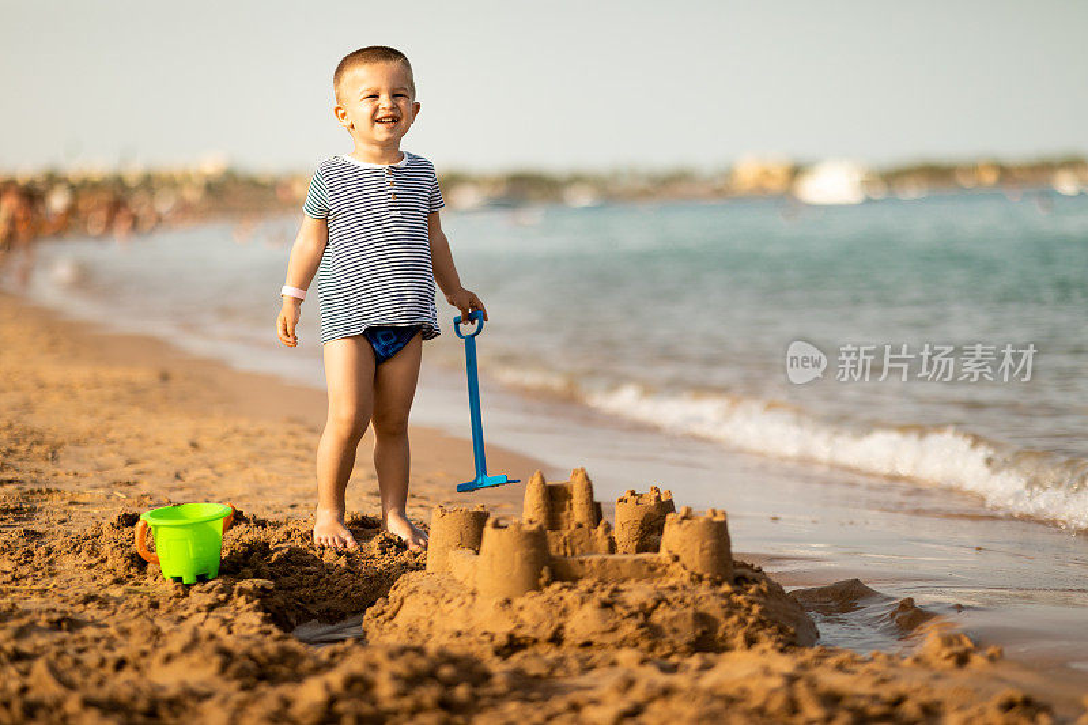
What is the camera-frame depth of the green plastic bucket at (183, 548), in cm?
325.4
